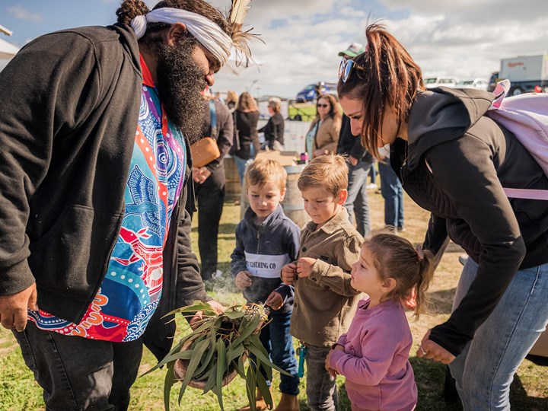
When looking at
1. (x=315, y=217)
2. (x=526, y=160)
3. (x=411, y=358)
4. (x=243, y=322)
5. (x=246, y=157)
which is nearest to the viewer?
(x=526, y=160)

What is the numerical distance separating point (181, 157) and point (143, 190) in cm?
30

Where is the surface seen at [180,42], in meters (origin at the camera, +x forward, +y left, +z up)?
(1.79, 0.38, 0.67)

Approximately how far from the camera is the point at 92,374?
164 cm

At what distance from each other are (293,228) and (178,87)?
1210mm

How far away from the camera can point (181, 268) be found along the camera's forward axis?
2.12m

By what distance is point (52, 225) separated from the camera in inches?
55.2

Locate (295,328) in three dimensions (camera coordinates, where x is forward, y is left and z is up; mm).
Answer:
(2340, -116, -655)

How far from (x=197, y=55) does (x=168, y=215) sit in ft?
2.25

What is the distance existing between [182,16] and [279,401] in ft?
7.51

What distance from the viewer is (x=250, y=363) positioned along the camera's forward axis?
6.17 feet

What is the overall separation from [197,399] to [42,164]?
6.89 feet

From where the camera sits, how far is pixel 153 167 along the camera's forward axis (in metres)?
1.67

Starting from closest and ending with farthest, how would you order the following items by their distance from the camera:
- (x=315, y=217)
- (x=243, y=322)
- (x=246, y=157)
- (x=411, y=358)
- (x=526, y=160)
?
(x=526, y=160)
(x=243, y=322)
(x=315, y=217)
(x=411, y=358)
(x=246, y=157)

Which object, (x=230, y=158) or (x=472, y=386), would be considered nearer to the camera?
(x=472, y=386)

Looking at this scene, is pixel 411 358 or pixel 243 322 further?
pixel 411 358

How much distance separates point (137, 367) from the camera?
198 centimetres

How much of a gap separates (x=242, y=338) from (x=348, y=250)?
714mm

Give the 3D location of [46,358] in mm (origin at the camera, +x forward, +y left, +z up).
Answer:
(1590, 826, -553)

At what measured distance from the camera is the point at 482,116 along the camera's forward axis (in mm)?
1498

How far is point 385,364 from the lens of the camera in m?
1.74

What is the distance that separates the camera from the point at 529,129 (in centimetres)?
158

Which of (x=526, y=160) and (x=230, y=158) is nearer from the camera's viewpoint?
(x=526, y=160)
